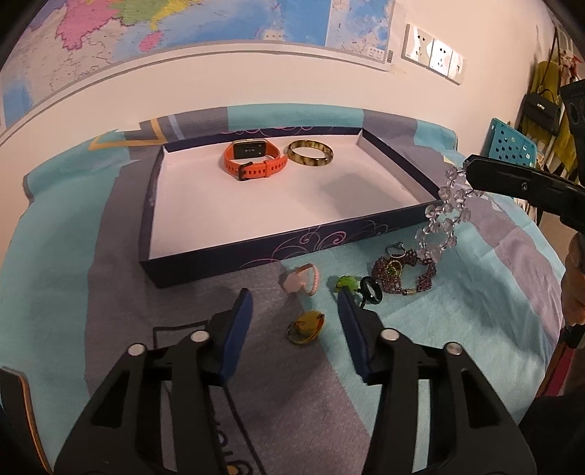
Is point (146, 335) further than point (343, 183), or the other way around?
point (343, 183)

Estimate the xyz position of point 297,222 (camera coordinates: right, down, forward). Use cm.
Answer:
(0.3, -1.2, 19.7)

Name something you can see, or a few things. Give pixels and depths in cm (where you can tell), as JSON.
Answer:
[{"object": "brown bangle", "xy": [309, 152]}, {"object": "pink ring", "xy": [304, 279]}, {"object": "amber pendant", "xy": [306, 326], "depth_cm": 12.6}, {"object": "orange watch", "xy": [253, 160]}, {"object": "blue basket", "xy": [511, 142]}, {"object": "shallow dark-blue box", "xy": [328, 234], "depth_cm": 16.5}]

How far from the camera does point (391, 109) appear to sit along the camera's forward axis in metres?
0.401

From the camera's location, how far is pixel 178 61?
0.719 feet

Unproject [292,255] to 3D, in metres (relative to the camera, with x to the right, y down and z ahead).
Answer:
(-0.001, 0.015, 0.169)

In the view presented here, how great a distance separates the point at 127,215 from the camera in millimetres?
179

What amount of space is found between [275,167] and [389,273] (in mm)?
159

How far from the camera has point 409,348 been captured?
6.4cm

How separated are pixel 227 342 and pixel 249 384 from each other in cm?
5.3

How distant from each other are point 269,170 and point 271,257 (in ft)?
0.370

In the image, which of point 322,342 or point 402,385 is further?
point 322,342

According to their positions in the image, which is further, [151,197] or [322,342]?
[151,197]

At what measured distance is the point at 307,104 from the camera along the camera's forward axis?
34.3 centimetres

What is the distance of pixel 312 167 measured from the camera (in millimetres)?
264

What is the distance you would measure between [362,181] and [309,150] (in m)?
0.090

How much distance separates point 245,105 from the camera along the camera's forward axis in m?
0.308

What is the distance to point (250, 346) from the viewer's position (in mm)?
122
